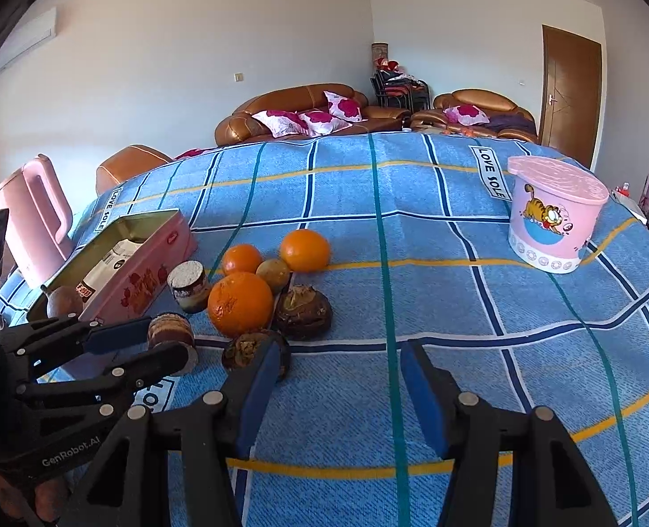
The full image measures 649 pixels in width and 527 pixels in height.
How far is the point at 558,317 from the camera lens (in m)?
0.15

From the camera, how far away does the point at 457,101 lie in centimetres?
274.5

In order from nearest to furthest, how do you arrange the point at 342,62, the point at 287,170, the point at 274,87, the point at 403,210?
the point at 403,210 < the point at 287,170 < the point at 274,87 < the point at 342,62

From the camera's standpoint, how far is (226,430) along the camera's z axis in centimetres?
6.2

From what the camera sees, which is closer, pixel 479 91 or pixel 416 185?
pixel 416 185

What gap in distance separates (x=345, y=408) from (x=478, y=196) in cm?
27.1

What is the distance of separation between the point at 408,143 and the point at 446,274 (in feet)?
0.68

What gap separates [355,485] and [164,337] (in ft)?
0.43

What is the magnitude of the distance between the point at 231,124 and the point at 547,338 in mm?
2577

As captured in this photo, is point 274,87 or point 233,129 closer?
point 233,129

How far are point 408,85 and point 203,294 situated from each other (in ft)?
12.63

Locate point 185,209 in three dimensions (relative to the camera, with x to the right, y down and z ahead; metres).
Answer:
(-0.195, -0.077, 0.343)

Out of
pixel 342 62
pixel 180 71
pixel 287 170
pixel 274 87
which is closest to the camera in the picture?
pixel 287 170

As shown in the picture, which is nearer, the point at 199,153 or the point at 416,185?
the point at 416,185

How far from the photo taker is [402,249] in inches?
9.02

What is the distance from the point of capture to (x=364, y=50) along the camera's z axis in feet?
10.35

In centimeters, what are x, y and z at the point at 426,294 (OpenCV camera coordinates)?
(7.3, 2.2, 18.6)

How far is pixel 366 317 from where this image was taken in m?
0.18

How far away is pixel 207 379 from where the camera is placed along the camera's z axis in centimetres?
15.4

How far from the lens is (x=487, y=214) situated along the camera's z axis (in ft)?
0.86

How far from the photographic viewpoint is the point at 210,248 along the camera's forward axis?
10.93 inches

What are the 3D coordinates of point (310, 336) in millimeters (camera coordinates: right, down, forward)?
(-10, 47, 171)
